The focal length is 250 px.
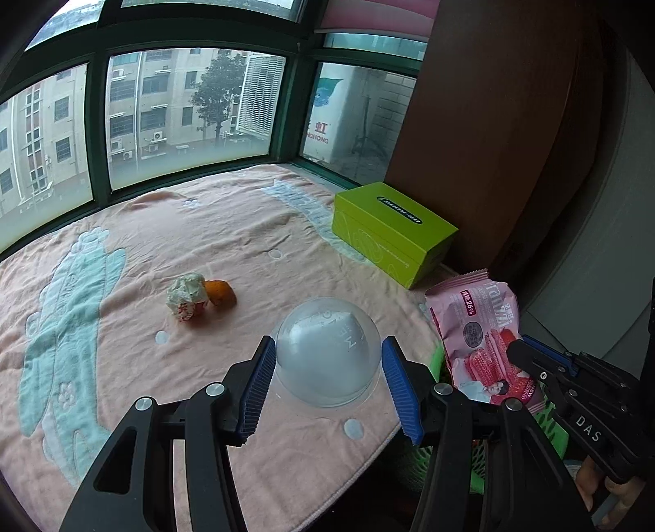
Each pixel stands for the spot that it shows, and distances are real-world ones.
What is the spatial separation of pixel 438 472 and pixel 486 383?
14.2 cm

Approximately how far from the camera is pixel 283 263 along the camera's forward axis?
0.411 meters

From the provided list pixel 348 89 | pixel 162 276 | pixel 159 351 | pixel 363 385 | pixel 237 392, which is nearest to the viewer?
pixel 237 392

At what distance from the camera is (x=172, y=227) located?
425 millimetres

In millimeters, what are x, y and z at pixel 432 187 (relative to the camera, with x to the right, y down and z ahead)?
(216, -187, 464)

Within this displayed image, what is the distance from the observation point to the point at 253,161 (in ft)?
2.497

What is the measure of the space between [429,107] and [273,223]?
15.78 inches

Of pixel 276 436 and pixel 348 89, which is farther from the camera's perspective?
pixel 348 89

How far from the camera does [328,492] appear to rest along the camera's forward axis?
0.175m

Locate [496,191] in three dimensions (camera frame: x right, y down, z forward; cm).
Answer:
(31.8, -16.3, 37.5)

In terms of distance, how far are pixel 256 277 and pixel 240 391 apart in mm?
310

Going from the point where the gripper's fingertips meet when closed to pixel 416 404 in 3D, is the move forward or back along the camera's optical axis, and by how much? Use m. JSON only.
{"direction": "back", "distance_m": 0.060}

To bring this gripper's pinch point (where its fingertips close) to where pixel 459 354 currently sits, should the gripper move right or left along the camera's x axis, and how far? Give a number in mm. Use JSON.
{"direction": "right", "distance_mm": 100}

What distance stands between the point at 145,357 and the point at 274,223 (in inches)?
13.71

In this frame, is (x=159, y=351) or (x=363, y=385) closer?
(x=363, y=385)

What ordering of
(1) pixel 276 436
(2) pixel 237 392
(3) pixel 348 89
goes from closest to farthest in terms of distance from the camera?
(2) pixel 237 392
(1) pixel 276 436
(3) pixel 348 89

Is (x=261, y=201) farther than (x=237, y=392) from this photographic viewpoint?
Yes

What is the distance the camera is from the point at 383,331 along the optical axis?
34.1 centimetres

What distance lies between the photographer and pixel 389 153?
3.674ft

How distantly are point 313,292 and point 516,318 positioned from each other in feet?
0.917

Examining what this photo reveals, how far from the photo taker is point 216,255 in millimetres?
393

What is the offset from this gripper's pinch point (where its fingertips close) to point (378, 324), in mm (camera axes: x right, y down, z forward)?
(73, 31, 220)

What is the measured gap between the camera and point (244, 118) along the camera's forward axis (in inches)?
25.70

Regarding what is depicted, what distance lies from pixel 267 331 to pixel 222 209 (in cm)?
33.3

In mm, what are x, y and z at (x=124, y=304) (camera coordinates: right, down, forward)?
(-290, 37, 273)

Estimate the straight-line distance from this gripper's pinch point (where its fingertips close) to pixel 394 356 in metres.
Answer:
0.041

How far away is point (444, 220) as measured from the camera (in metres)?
0.444
